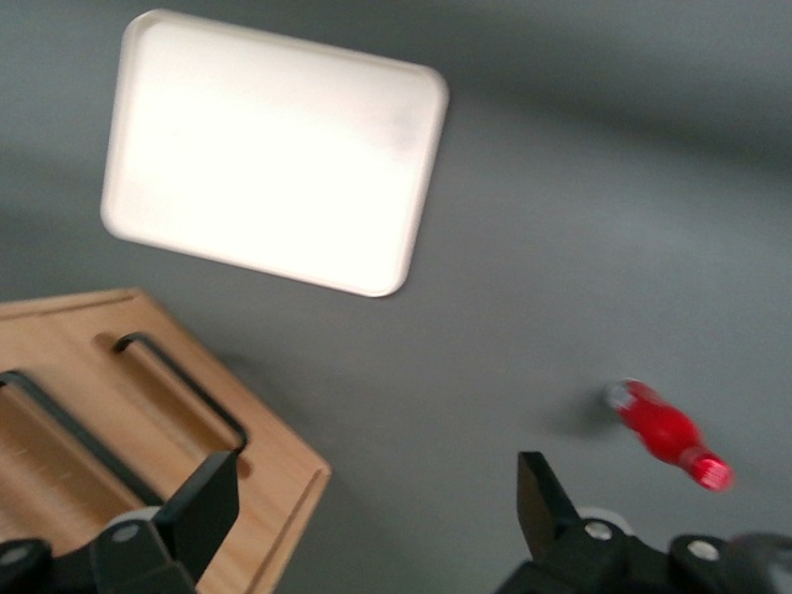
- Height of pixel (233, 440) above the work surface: 121 millimetres
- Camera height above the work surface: 570 millimetres
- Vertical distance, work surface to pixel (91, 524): 287 millimetres
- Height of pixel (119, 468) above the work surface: 251 millimetres
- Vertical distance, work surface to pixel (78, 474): 269 millimetres
